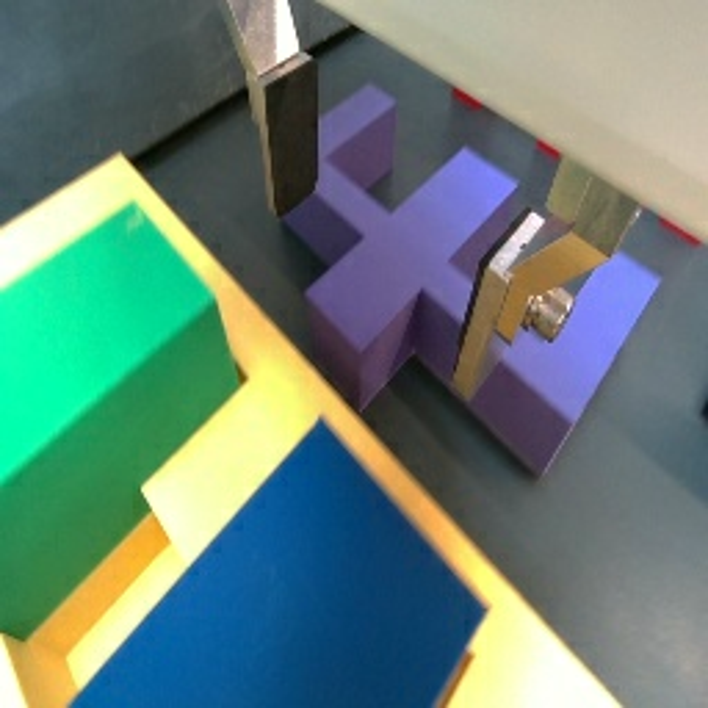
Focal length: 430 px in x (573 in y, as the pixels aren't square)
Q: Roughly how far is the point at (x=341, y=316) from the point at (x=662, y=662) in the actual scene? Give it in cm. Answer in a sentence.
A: The point at (x=662, y=662) lies at a distance from the point at (x=341, y=316) of about 13.1 cm.
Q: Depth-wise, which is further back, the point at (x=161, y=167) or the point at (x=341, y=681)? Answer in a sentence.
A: Of the point at (x=161, y=167) and the point at (x=341, y=681), the one with the larger depth is the point at (x=161, y=167).
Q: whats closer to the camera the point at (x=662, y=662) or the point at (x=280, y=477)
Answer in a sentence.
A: Of the point at (x=662, y=662) and the point at (x=280, y=477), the one in front from the camera's view is the point at (x=280, y=477).
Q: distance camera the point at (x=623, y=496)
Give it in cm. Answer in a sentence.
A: From where the picture was taken, the point at (x=623, y=496) is about 15.7 cm away.
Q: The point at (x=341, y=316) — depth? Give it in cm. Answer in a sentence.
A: The z-distance from the camera to the point at (x=341, y=316) is 15.9 cm.
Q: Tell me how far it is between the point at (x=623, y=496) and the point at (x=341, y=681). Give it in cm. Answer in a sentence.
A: The distance from the point at (x=623, y=496) to the point at (x=341, y=681) is 14.1 cm.
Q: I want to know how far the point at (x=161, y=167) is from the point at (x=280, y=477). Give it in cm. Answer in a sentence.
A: The distance separating the point at (x=161, y=167) and the point at (x=280, y=477) is roughly 22.7 cm.
